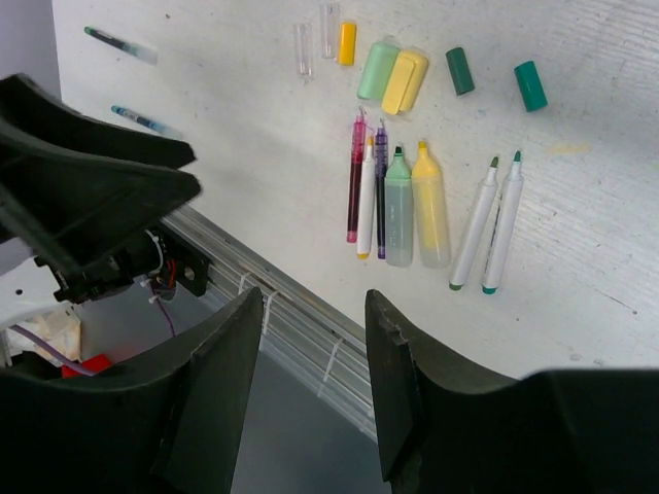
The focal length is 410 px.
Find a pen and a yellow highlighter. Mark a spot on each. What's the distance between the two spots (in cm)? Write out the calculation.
Pen: pixel (513, 182), depth: about 28.4 cm
Yellow highlighter: pixel (426, 172), depth: about 31.5 cm
Offset across the image: about 5.6 cm
Depth offset = 31.5 - 28.4 = 3.1 cm
Total distance = sqrt(offset across the image^2 + depth offset^2) = sqrt(5.6^2 + 3.1^2) = 6.4 cm
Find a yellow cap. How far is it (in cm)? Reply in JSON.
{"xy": [348, 28], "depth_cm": 31.8}
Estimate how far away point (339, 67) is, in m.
0.341
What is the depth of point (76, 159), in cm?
20.1
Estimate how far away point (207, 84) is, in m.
0.436
